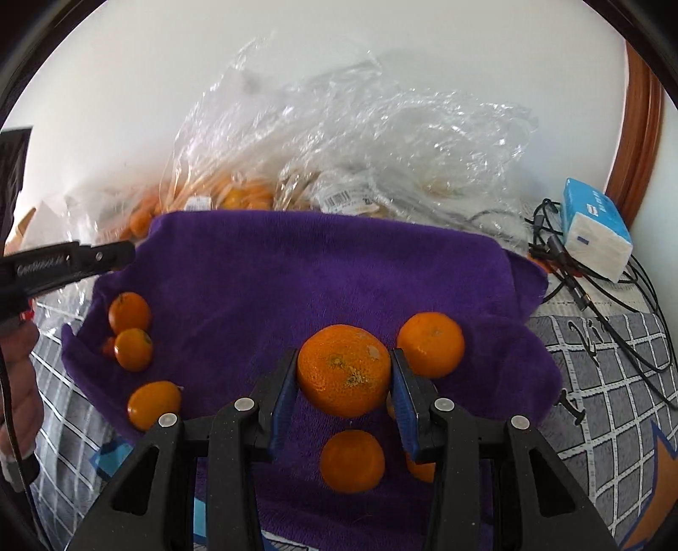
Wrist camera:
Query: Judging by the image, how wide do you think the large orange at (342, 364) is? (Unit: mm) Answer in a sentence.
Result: The true width of the large orange at (342, 364) is 38 mm.
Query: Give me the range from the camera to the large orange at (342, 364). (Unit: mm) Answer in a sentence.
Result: Measured from the camera, the large orange at (342, 364) is 97 mm away.
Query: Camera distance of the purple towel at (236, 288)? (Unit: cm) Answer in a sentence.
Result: The estimated depth of the purple towel at (236, 288) from the camera is 20.2 cm.
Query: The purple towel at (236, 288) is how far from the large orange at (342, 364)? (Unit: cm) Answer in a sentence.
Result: The actual distance between the large orange at (342, 364) and the purple towel at (236, 288) is close to 14.0 cm.
